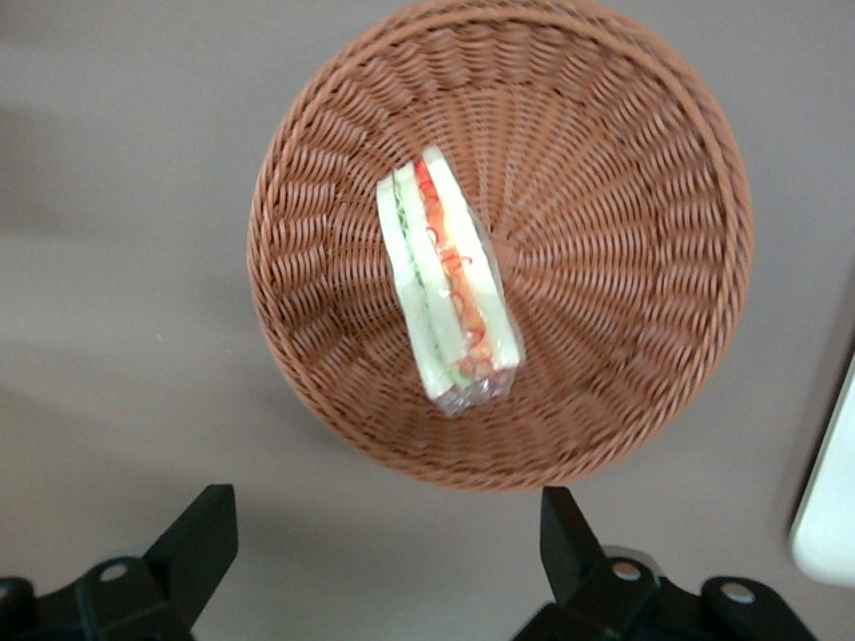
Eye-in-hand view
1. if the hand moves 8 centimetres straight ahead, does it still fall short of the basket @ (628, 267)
yes
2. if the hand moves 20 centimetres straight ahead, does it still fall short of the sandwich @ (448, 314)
no
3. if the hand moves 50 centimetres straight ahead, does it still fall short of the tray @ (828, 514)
no
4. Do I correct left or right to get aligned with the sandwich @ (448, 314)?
right
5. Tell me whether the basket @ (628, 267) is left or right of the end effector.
right
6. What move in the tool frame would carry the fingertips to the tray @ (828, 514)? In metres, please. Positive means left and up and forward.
-0.309, -0.122, 0.201
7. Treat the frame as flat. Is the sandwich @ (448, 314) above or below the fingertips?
above
